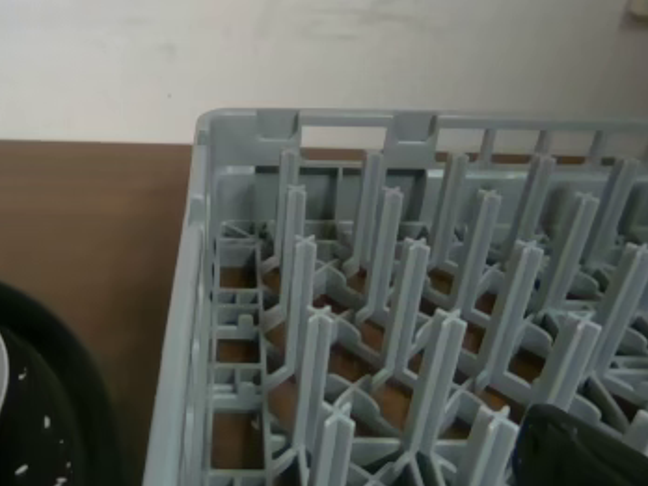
- depth separation the point at (x=190, y=451) to the point at (x=92, y=397): 3.5 inches.
- further back: the point at (x=559, y=481) or the point at (x=607, y=19): The point at (x=607, y=19).
- distance camera to the point at (x=552, y=272): 16.1 inches.
